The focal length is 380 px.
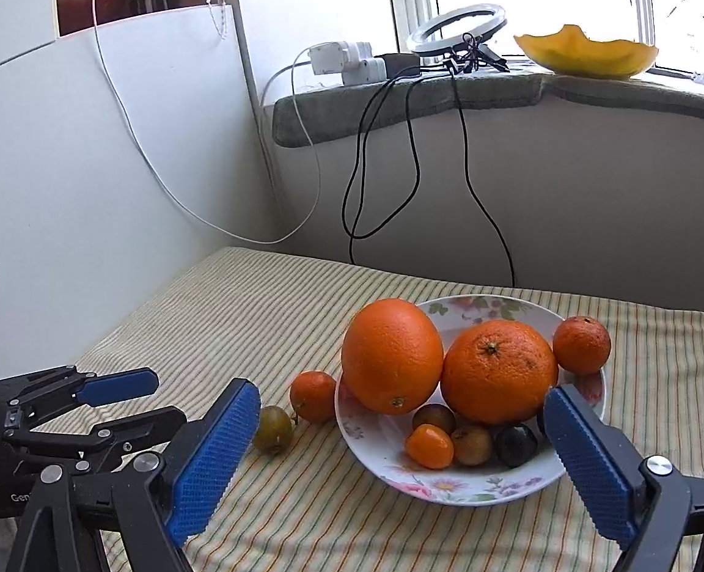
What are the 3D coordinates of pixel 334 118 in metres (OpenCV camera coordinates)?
(-0.030, -0.243, 0.511)

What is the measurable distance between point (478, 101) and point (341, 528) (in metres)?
0.44

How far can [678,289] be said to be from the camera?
0.35m

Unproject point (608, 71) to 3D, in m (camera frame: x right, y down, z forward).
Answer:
(0.285, -0.249, 0.302)

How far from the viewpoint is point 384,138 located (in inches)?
18.76

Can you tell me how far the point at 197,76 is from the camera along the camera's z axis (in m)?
0.48

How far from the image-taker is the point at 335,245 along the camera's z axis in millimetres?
631

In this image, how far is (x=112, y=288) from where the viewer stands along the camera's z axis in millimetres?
443

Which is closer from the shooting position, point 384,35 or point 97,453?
point 97,453

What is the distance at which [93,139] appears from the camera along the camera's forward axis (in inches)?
14.79

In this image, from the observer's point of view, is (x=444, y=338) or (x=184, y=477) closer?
(x=184, y=477)

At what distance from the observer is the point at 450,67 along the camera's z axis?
16.73 inches

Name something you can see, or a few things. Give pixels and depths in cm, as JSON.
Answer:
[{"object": "greenish-brown plum", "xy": [274, 429], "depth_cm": 24.0}, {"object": "yellow bowl", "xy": [586, 54], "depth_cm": 29.1}, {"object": "loose tangerine", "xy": [313, 395], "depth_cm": 25.0}, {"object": "floral white plate", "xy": [458, 492], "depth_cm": 16.8}]

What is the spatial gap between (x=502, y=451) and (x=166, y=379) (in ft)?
1.01

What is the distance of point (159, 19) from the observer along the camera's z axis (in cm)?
39.3

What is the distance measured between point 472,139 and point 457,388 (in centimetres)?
32.9

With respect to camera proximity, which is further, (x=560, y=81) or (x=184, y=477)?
(x=560, y=81)

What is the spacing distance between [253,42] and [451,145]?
0.40m
